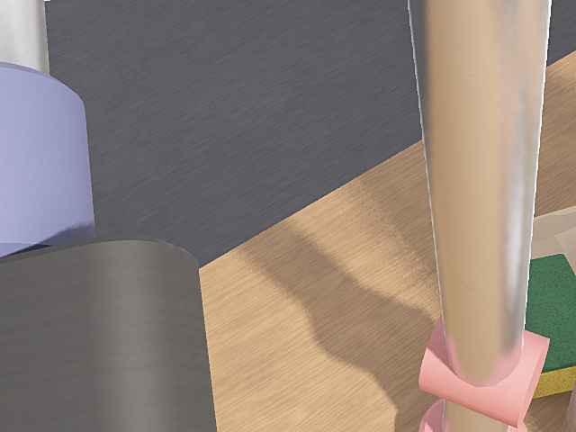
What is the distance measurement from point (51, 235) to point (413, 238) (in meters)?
0.607

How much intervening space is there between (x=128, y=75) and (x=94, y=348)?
2251 mm

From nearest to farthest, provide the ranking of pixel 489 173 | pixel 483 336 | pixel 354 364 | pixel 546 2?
pixel 546 2 < pixel 489 173 < pixel 483 336 < pixel 354 364

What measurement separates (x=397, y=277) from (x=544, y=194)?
167mm

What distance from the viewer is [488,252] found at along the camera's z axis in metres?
0.382

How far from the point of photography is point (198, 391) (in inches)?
7.93

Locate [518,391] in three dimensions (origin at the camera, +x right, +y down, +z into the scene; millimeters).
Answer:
(134, 102, 516)

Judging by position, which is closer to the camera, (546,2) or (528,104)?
(546,2)

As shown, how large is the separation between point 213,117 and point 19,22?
2.002 meters

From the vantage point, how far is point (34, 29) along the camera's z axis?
0.235 metres

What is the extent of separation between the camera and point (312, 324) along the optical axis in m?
0.737

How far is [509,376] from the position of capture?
0.518m

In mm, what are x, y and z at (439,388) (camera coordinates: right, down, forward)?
(93, 105, 542)

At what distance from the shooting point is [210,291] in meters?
0.770

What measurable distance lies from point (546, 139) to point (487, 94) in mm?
606

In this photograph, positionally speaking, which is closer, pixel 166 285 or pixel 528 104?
pixel 166 285

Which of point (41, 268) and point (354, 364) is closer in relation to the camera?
point (41, 268)

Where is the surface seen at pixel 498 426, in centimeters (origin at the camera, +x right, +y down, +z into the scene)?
(13.4, 13.4, 56.7)

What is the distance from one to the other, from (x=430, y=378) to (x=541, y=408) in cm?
16.9

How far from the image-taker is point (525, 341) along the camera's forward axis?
0.528 meters

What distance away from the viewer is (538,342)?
52.9 centimetres

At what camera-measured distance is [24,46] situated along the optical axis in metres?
0.229

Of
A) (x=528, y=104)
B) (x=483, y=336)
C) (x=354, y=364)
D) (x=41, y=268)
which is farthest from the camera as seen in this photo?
(x=354, y=364)
